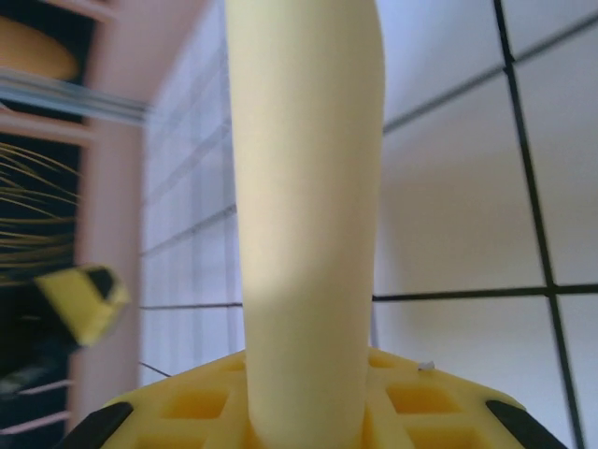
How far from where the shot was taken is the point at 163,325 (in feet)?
1.923

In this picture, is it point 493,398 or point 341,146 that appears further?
point 493,398

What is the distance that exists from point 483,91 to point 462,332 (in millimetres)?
115

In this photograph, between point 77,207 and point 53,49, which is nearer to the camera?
point 53,49

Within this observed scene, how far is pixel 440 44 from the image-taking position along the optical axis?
0.194 m

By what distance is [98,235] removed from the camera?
72.4 centimetres

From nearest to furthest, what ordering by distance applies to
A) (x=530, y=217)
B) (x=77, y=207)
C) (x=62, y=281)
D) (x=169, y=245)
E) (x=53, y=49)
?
1. (x=530, y=217)
2. (x=62, y=281)
3. (x=169, y=245)
4. (x=53, y=49)
5. (x=77, y=207)

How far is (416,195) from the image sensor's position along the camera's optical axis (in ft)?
0.661

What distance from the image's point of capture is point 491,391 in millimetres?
66

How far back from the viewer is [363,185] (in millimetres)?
44

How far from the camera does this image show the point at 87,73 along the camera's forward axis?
26.68 inches

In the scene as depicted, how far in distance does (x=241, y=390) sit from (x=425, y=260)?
150mm

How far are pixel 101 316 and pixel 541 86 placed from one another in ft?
0.927

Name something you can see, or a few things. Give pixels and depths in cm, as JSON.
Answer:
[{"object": "sheet", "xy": [304, 188], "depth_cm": 4.1}]

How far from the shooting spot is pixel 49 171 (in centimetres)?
70.4

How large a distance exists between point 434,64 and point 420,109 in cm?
2.4

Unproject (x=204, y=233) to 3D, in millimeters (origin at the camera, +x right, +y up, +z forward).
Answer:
(-117, -6, 458)

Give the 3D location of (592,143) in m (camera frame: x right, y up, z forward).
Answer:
(0.110, 0.032, 0.137)
